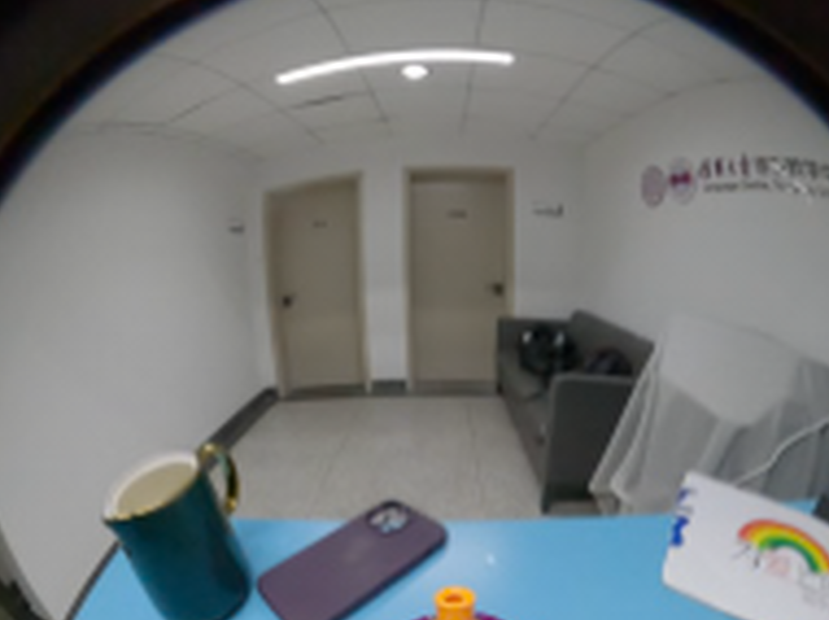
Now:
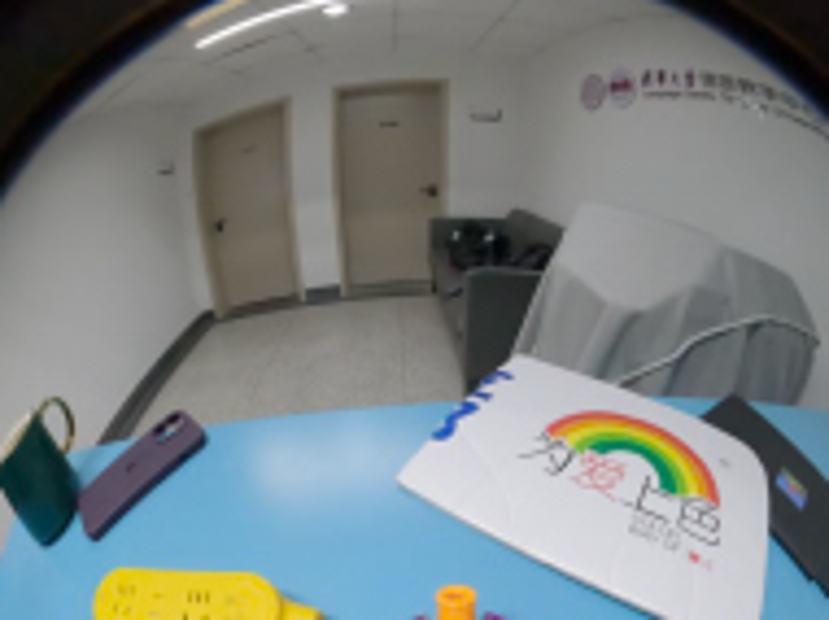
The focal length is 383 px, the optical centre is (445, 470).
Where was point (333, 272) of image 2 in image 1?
[401, 366]
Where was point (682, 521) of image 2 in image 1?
[824, 590]
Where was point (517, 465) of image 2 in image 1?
[732, 563]
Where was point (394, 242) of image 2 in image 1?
[461, 340]
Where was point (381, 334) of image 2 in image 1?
[451, 432]
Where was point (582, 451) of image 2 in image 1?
[763, 550]
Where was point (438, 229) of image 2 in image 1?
[504, 329]
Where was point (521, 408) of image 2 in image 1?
[714, 519]
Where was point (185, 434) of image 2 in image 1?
[418, 529]
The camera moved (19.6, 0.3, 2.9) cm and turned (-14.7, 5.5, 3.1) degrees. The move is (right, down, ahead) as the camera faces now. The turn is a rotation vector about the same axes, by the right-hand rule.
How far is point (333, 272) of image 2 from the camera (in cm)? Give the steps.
Same point in image 1: (401, 366)
Lens distortion: too large to triangulate
Depth by eye ≈ 294.2 cm
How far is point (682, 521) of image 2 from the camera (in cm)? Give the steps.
Same point in image 1: (824, 590)
Lens distortion: too large to triangulate
Depth by eye ≈ 24.1 cm
